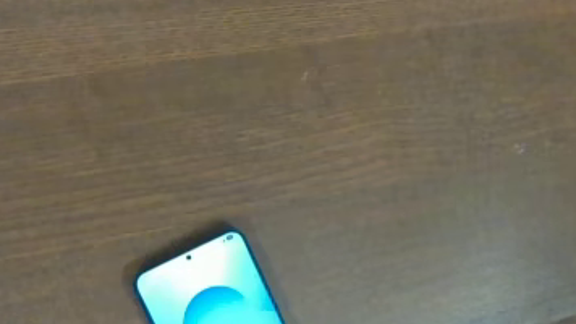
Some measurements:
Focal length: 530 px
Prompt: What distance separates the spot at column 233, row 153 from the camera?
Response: 352 millimeters

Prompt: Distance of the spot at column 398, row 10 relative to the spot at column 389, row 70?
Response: 46 millimeters

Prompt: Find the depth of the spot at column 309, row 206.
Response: 362 millimeters

